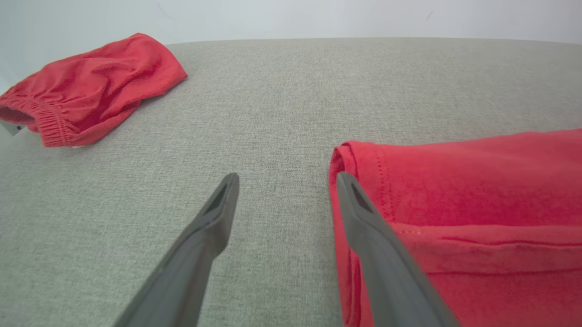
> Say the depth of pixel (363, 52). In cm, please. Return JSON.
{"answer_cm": 30.9}
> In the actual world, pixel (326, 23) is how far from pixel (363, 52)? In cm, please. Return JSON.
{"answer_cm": 28.3}
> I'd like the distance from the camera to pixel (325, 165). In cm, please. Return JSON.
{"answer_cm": 17.5}
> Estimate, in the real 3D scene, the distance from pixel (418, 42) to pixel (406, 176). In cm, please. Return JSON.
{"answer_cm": 27.9}
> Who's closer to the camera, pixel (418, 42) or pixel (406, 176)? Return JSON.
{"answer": "pixel (406, 176)"}
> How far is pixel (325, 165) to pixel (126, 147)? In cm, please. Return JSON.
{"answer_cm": 16.6}
